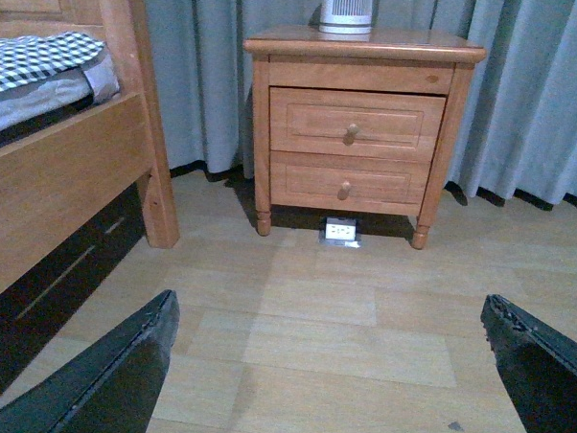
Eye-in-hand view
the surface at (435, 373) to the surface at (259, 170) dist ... 57.4 centimeters.
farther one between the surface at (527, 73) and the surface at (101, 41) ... The surface at (527, 73).
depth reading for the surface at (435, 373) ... 66.5 centimeters.
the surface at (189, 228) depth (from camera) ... 107.5 centimeters.
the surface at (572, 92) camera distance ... 101.4 centimeters.
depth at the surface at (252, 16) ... 98.6 centimeters.
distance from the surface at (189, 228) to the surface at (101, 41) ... 50.8 centimeters.
